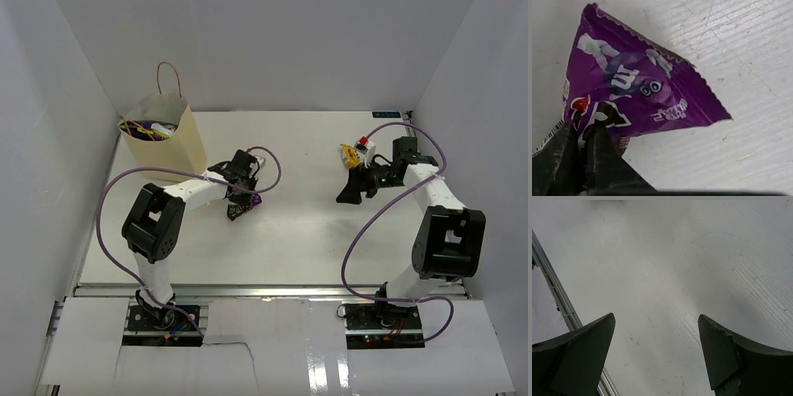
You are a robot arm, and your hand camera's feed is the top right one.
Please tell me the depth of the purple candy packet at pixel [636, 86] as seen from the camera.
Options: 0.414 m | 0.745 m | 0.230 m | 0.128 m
0.128 m
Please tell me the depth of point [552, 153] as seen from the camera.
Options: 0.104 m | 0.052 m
0.104 m
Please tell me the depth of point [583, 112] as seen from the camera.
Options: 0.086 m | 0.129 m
0.129 m
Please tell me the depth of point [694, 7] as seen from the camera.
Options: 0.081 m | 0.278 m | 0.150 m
0.150 m
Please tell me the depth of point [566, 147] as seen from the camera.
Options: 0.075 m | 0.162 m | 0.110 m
0.110 m
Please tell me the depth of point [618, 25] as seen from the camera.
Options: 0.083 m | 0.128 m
0.128 m
